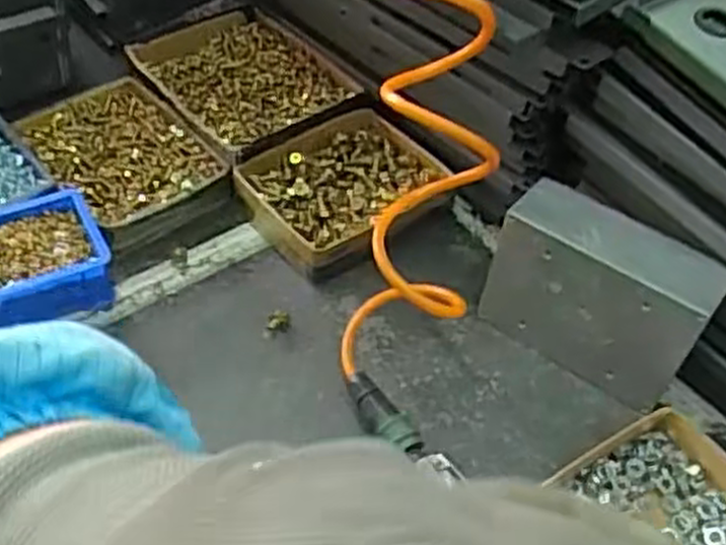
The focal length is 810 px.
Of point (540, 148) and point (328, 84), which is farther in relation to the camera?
point (328, 84)

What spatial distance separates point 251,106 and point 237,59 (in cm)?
6.6

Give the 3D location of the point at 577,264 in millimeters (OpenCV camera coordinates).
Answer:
(159, -6, 612)

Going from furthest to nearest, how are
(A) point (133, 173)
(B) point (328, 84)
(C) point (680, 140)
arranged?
(B) point (328, 84) → (A) point (133, 173) → (C) point (680, 140)

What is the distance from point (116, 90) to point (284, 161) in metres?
0.191

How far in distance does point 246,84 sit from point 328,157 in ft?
0.450

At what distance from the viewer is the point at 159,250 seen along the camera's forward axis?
0.733 m

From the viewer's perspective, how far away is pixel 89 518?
0.520ft

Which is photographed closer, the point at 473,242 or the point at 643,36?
the point at 643,36

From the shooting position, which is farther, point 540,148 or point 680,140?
point 540,148

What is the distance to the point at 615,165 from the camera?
68.4 centimetres

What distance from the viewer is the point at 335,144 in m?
0.799

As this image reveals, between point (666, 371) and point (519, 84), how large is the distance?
25.1cm

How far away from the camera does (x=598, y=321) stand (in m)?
0.635

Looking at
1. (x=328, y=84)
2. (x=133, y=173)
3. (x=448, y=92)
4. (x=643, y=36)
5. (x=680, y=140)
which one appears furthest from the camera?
(x=328, y=84)

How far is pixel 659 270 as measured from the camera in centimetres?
59.1

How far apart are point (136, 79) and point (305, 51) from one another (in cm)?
17.8

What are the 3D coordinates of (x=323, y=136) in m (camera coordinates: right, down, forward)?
(-0.039, -0.131, 0.796)

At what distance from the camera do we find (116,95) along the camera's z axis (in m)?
0.815

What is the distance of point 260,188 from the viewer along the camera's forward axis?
2.498 ft

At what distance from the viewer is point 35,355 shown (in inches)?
8.67

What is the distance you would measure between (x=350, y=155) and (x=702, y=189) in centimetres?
32.1

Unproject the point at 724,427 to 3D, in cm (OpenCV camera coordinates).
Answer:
(28.1, 12.2, 64.2)
